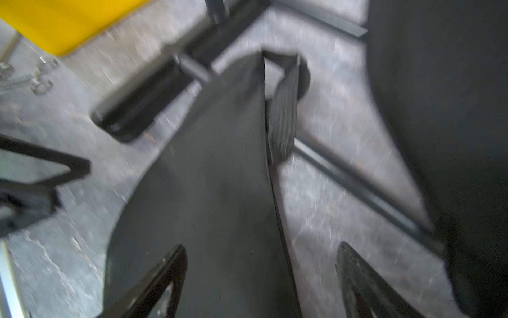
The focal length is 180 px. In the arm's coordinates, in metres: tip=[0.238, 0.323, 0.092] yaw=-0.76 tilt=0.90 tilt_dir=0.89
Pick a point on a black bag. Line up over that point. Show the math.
Black bag: pixel (202, 202)
Spot straight below the gripper: (266, 250)
Gap right in the image ≈ -0.059 m
Gap up in the image ≈ 0.038 m
Image right, in the arm's axes = (cos(yaw), sin(yaw)) = (cos(-0.76), sin(-0.76)) = (0.725, -0.689)
Image up, in the arm's axes = (-sin(yaw), cos(yaw)) = (0.689, 0.725)
Move = gap right × image right + gap up × image up = -0.059 × (0.725, -0.689) + 0.038 × (0.689, 0.725) = (-0.017, 0.068) m
Target = tip + move = (0.238, 0.323) + (-0.017, 0.068) = (0.221, 0.391) m
Distance to move = √((-0.017)² + 0.068²) = 0.070 m
Already lined up (within 0.02 m)? 0.070 ≥ 0.02, so no
